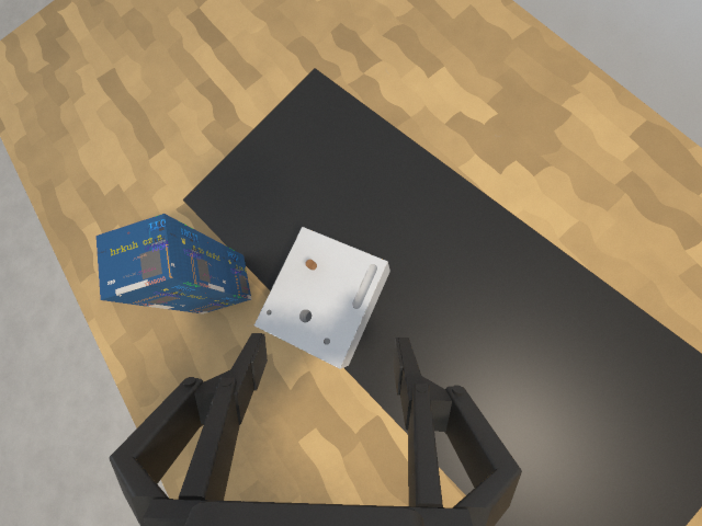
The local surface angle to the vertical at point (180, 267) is 0 degrees.
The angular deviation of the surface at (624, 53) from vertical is 0 degrees.
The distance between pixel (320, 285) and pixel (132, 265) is 14 centimetres.
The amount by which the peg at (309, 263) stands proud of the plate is 1 centimetre.
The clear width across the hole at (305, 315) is 1 centimetre.
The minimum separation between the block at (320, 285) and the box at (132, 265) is 3 centimetres.
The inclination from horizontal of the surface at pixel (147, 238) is 0 degrees.
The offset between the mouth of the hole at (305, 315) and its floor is 2 centimetres.
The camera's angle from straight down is 16 degrees.
